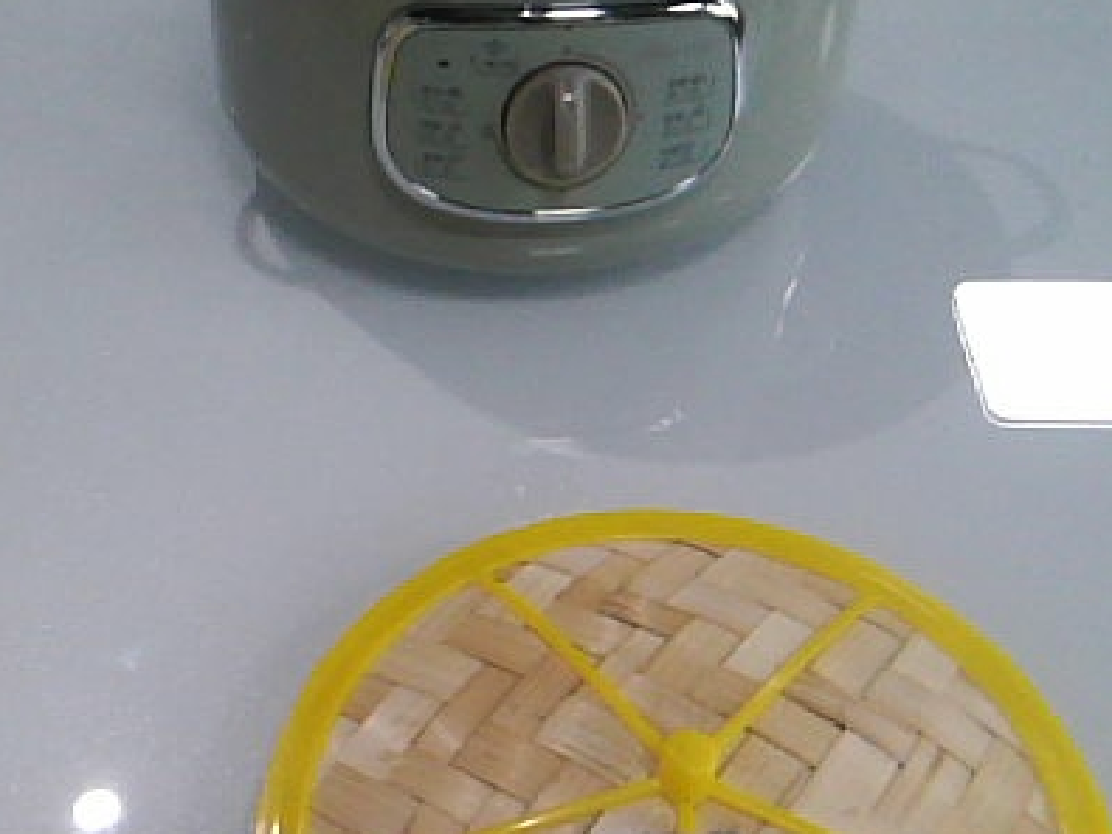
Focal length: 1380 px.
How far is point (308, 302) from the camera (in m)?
0.525
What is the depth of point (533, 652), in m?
0.380
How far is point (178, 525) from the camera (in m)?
0.454
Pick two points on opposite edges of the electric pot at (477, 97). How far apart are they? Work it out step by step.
Real size ≈ 22.0 cm
Edge pixels: (226, 100), (829, 100)
Apparent size = 829 − 226 = 603 px
